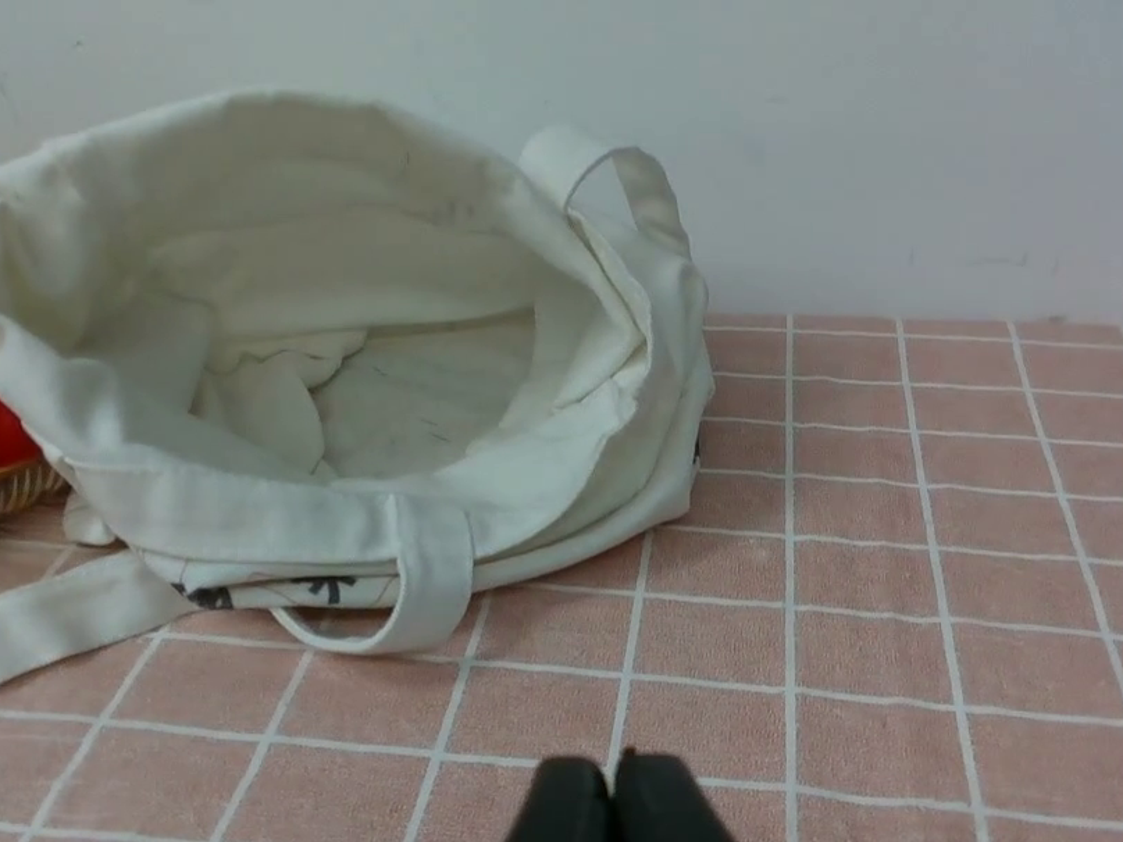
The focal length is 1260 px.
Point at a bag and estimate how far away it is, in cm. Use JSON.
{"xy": [342, 363], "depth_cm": 50.9}
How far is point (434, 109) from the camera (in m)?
0.535
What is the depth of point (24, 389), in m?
0.356
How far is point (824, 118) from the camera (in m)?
0.518
